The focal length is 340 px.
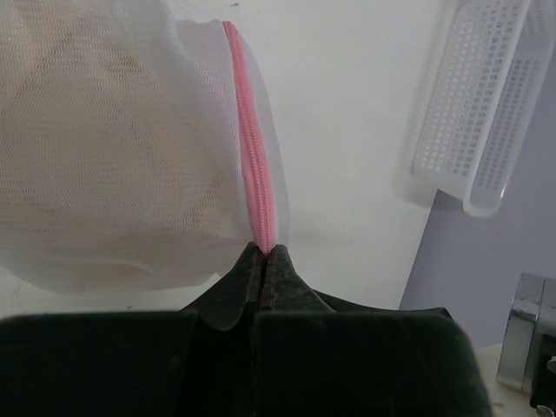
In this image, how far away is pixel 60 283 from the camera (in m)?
0.217

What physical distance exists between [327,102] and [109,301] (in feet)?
0.911

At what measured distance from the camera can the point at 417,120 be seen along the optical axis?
20.89 inches

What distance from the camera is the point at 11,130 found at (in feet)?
0.586

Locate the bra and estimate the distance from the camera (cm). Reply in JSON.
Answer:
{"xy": [96, 148], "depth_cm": 20.3}

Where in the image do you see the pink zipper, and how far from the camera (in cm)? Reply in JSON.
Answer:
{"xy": [254, 166], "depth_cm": 13.9}

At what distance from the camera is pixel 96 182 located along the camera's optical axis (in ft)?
0.678

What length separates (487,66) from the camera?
46.4 cm

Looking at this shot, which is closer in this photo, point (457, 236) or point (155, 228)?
point (155, 228)

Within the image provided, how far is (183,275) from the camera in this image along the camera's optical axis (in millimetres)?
256

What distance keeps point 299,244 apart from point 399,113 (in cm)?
24.6

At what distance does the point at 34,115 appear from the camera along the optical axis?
0.600ft

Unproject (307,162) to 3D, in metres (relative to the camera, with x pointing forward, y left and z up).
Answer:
(0.365, -0.029, 0.054)

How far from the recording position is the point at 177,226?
0.233 m

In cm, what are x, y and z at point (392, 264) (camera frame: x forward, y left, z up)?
(61.9, -20.4, -9.3)

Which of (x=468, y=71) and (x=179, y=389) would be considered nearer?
(x=179, y=389)

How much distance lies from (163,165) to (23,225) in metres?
0.085

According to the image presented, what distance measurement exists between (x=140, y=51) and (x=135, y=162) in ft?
0.218

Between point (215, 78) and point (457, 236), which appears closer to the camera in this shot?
point (215, 78)
